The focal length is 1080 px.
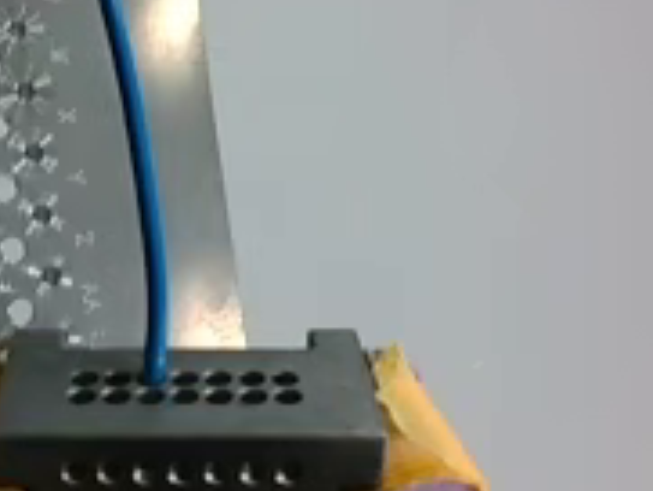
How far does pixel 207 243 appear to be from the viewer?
35.5 centimetres

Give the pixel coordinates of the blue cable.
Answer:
(124,84)

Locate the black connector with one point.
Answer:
(185,402)

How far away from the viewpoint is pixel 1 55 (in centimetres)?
33.2

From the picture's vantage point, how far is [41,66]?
33.7 cm

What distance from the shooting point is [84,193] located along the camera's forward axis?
340mm

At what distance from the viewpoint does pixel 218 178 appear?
0.357 metres
